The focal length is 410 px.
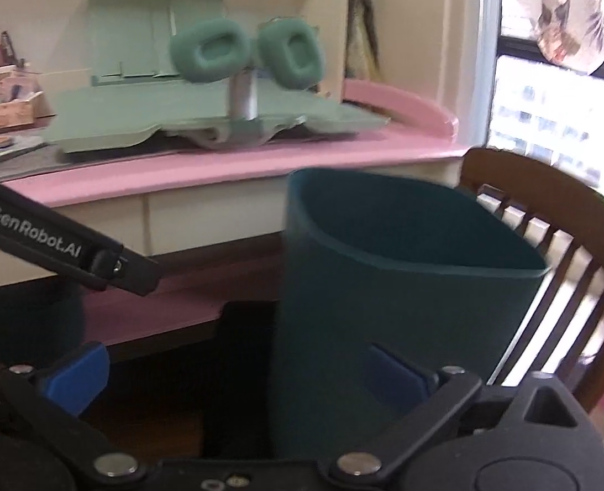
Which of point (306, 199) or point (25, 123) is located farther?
point (25, 123)

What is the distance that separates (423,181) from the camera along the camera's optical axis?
465mm

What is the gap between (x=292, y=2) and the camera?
0.94m

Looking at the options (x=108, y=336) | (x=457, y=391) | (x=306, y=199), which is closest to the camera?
(x=457, y=391)

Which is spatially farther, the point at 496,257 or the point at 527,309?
the point at 496,257

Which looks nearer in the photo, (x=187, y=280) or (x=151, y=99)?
(x=151, y=99)

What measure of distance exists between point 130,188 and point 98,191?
32 millimetres

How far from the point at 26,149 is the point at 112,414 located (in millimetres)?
774

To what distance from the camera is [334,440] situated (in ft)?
1.15

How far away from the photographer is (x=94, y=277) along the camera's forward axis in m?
0.15

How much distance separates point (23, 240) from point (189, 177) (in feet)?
0.99

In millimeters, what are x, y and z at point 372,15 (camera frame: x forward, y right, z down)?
(904, 194, -570)

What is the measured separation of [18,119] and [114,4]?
1.094 ft

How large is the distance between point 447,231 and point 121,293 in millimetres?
818

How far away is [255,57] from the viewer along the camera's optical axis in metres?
0.42

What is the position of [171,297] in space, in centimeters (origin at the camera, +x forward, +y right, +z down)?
(100.6, -33.3, 13.4)

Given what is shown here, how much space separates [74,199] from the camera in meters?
0.34

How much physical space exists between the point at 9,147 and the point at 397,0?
0.87 m

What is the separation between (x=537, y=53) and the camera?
1.87 m

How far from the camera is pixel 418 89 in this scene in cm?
86.4

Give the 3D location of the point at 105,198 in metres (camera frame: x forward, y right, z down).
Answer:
(0.370, -0.192, -0.047)

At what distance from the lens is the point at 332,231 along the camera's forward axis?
0.47 m

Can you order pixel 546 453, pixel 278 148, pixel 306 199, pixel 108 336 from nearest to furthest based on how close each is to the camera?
pixel 546 453 < pixel 306 199 < pixel 278 148 < pixel 108 336
